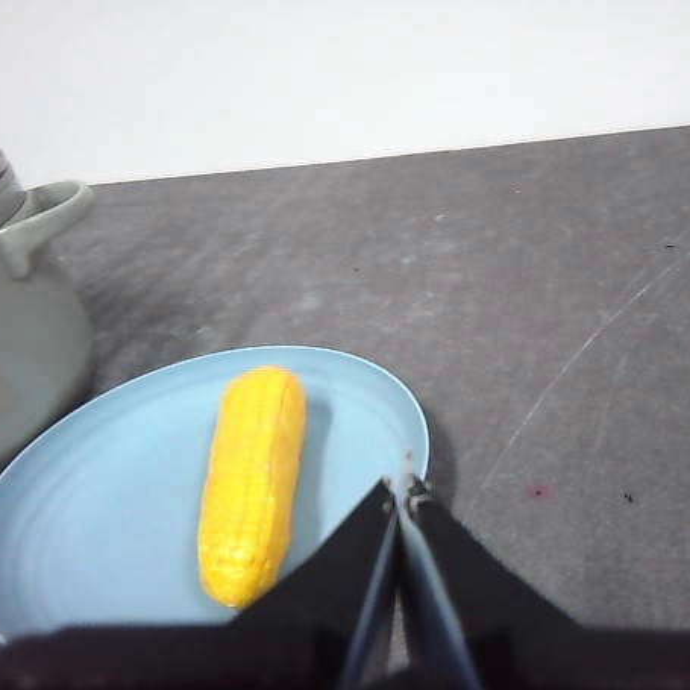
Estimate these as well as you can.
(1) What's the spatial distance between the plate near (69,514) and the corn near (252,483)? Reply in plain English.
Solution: It's about 10.5 cm.
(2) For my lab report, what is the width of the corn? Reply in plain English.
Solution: It measures about 3.7 cm.
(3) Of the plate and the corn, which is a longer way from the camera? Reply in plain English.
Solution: The plate.
